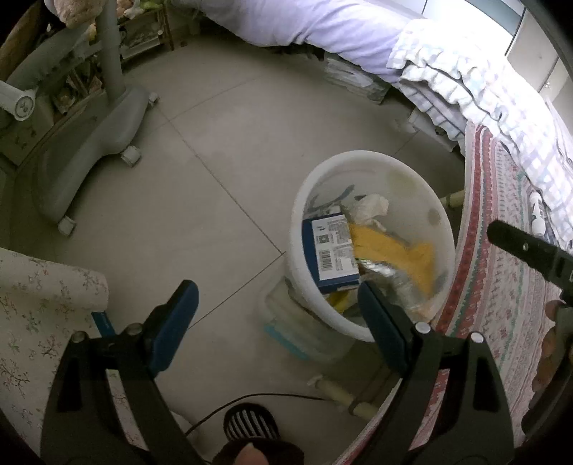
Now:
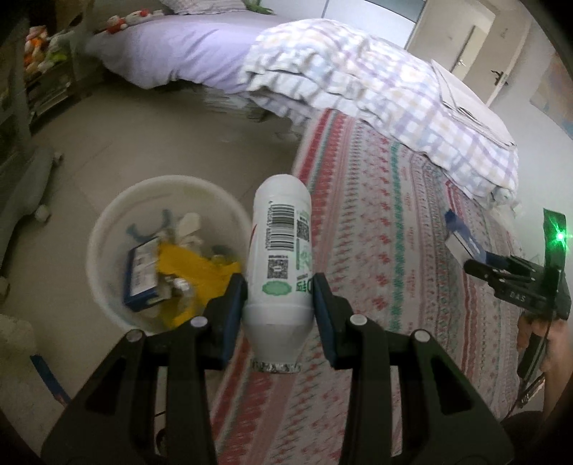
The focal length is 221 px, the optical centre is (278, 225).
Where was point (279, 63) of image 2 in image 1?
[441, 63]
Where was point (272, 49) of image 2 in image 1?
[432, 46]
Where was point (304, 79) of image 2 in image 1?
[459, 87]
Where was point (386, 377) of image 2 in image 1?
on the gripper
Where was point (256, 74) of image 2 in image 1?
[413, 65]
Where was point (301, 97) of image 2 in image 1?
[456, 103]
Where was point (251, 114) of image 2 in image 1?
[371, 95]
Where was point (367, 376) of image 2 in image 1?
on the gripper
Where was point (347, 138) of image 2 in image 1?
[494, 159]
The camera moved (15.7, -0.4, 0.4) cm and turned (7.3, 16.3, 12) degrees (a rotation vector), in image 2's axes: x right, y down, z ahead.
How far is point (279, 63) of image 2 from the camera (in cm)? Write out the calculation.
In image 1: (441, 63)
Lens distortion: too large to triangulate
Depth ≈ 34.7 cm
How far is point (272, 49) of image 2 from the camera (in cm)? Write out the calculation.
In image 1: (432, 46)
Lens distortion: too large to triangulate
Depth ≈ 35.0 cm
